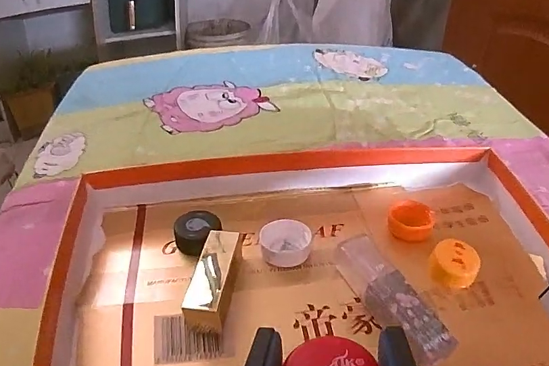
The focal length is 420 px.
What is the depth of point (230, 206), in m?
0.272
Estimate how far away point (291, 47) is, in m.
0.521
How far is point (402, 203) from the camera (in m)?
0.271
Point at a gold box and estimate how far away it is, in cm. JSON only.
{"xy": [211, 280], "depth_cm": 19.8}
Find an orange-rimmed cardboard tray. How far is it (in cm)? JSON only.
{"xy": [65, 247], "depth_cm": 20.0}
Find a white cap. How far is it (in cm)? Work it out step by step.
Pixel: (286, 241)
Endpoints: (259, 243), (312, 243)
Apparent size = 312 - 259 = 53 px
Physical size ≈ 3.0 cm
Distance = focal length · physical size / apparent size = 420 · 3.0 / 53 = 23.8 cm
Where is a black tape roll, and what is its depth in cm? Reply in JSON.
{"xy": [195, 229], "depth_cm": 23.6}
